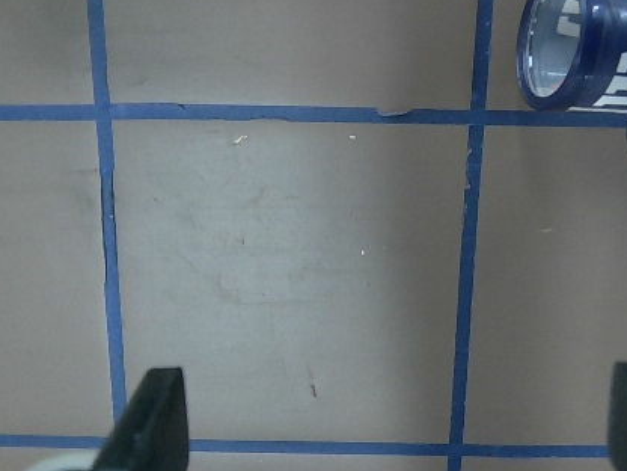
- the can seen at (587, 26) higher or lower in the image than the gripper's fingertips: higher
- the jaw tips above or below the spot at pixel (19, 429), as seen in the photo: above
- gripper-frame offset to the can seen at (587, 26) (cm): 10.1 to the right, then 8.6 up, then 20.9 forward
